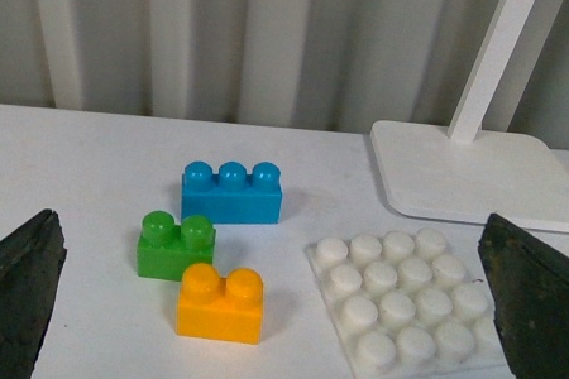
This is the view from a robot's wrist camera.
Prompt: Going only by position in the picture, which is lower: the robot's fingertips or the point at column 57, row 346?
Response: the point at column 57, row 346

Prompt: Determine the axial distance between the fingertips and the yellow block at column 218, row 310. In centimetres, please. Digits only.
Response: 18.0

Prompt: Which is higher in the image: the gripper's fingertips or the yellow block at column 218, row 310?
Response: the gripper's fingertips

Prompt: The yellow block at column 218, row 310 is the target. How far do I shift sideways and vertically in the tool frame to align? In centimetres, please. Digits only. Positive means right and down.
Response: -0.9, 22.8

